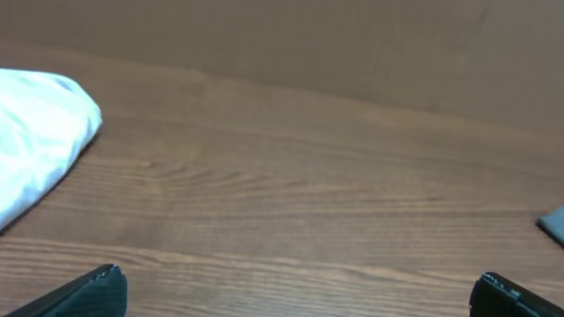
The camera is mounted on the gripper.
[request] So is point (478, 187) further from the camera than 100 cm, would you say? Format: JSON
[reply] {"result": false}
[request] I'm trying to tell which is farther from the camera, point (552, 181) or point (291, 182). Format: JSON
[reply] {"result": "point (552, 181)"}
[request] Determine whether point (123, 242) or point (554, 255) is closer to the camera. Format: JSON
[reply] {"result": "point (123, 242)"}
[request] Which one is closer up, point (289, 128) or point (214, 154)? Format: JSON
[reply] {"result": "point (214, 154)"}
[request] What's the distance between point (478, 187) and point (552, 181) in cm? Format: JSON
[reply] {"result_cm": 16.5}
